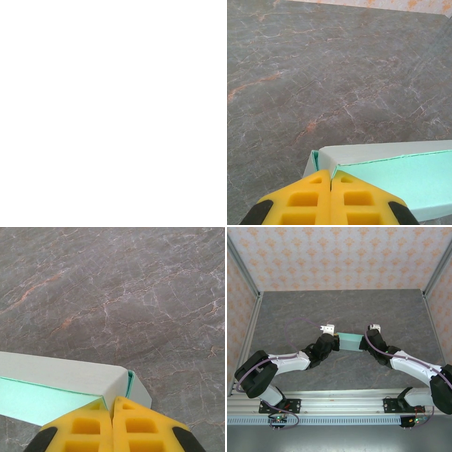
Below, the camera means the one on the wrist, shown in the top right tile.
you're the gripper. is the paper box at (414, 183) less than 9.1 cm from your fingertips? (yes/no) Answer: yes
